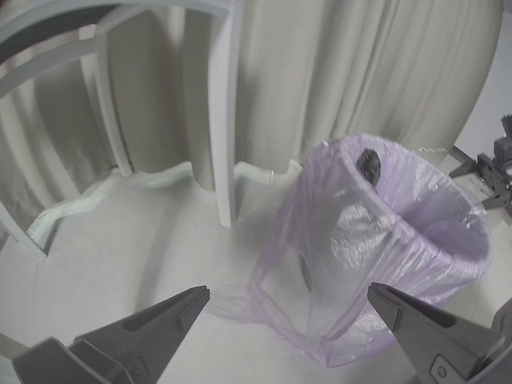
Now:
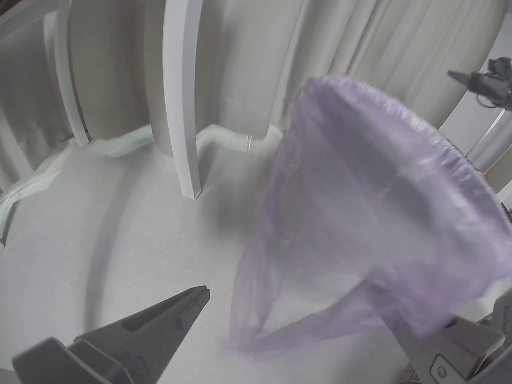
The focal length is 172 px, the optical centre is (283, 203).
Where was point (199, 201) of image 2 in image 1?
[234, 229]
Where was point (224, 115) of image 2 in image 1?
[251, 155]
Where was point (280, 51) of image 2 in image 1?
[295, 100]
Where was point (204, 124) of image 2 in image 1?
[234, 162]
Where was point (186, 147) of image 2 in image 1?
[227, 188]
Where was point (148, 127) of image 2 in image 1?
[188, 164]
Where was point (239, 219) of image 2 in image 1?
[267, 244]
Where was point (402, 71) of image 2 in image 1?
[408, 96]
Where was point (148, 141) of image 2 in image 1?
[185, 175]
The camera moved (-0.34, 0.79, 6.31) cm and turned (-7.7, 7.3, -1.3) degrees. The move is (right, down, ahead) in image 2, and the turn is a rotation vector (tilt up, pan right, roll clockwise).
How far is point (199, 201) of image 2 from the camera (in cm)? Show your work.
Same point in image 1: (234, 229)
Lens distortion: too large to triangulate
Estimated depth ≈ 28.2 cm
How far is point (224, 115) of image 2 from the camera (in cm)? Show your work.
Same point in image 1: (251, 155)
Lens distortion: too large to triangulate
Estimated depth ≈ 36.9 cm
